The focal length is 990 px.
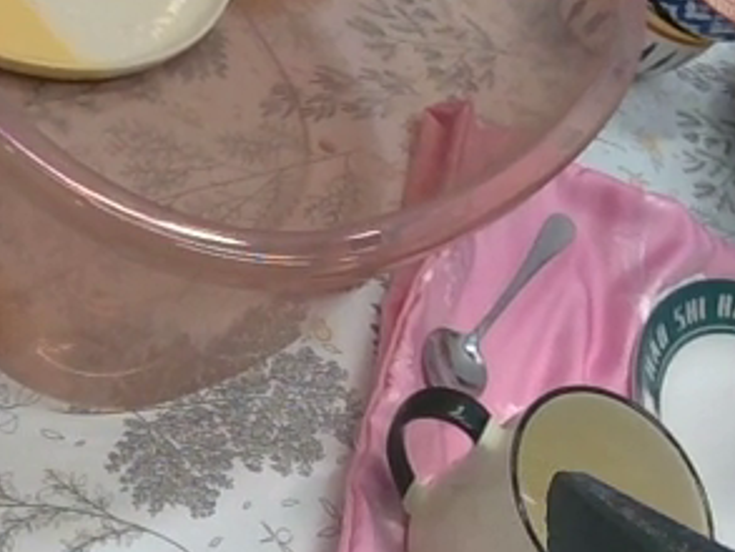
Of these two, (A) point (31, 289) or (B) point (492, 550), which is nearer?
(A) point (31, 289)

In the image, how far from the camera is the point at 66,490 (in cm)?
35.2

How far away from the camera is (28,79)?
442 millimetres

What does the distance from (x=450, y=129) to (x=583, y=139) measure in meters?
0.202

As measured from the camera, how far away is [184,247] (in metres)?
0.237

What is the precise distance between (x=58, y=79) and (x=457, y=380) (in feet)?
0.738

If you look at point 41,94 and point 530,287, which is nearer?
point 41,94

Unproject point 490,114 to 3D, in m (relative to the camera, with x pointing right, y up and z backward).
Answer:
(0.065, 0.086, -0.551)

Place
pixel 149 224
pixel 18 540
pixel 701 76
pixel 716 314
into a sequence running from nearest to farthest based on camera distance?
pixel 149 224 → pixel 18 540 → pixel 716 314 → pixel 701 76

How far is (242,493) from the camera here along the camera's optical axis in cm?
38.5

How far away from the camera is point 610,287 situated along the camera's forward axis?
0.541 m

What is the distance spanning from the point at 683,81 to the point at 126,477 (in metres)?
0.496

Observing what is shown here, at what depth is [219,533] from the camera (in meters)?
0.372

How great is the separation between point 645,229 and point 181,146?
25.7 cm

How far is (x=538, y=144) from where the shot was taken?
1.065 feet

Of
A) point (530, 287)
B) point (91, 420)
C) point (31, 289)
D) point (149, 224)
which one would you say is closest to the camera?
point (149, 224)

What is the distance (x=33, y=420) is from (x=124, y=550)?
61 millimetres

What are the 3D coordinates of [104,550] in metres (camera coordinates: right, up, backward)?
(-0.097, -0.101, -0.347)

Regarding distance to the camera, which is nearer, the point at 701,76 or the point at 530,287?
the point at 530,287

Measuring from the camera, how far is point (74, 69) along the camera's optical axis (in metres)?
0.438

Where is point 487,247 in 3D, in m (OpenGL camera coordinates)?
(0.060, 0.014, -0.516)

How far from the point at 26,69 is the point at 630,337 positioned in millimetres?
318

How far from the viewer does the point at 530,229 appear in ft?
1.788
